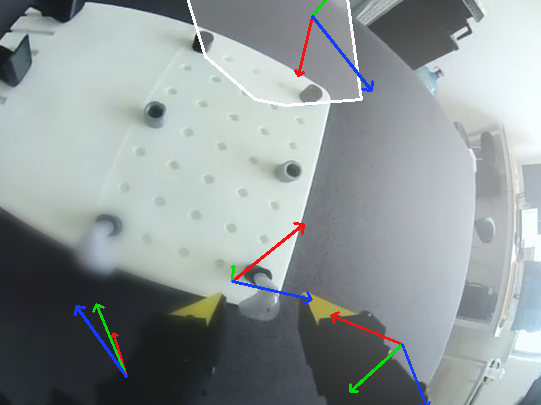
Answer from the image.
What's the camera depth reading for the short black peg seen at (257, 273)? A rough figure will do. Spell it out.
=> twelve centimetres
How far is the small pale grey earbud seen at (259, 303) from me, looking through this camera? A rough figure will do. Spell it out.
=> nine centimetres
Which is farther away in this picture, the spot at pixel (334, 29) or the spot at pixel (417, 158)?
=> the spot at pixel (417, 158)
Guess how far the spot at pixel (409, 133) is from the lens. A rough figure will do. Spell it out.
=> twenty-two centimetres
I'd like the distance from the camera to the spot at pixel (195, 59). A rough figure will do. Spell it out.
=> twelve centimetres
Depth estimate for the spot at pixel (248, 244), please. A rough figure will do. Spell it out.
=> thirteen centimetres
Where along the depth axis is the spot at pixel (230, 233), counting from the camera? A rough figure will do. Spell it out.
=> twelve centimetres
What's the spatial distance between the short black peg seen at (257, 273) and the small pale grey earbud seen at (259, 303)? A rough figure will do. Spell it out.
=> three centimetres
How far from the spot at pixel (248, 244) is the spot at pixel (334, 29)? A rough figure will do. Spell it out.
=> twenty-three centimetres
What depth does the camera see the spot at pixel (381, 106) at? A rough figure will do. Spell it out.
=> twenty centimetres
